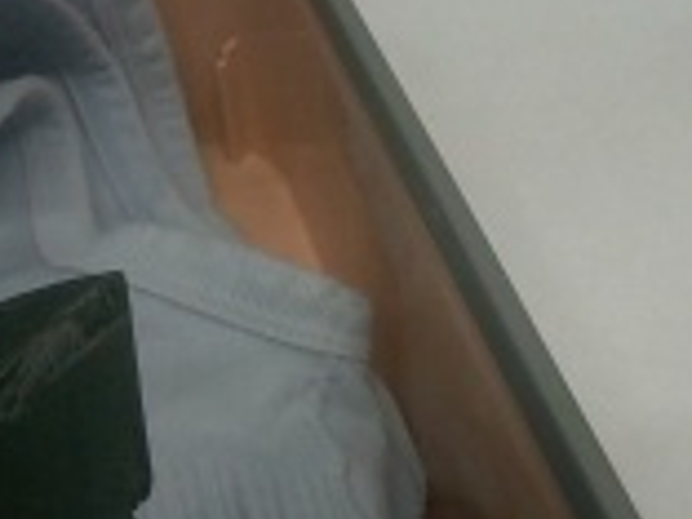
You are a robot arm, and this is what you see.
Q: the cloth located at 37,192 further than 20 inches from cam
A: No
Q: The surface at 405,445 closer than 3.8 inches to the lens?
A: No
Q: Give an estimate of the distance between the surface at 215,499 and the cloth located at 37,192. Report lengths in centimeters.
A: About 11.0 centimeters
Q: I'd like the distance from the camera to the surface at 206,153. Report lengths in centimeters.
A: About 29.0 centimeters
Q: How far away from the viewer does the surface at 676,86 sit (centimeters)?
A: About 31.4 centimeters
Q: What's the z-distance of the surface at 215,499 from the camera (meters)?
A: About 0.165 meters
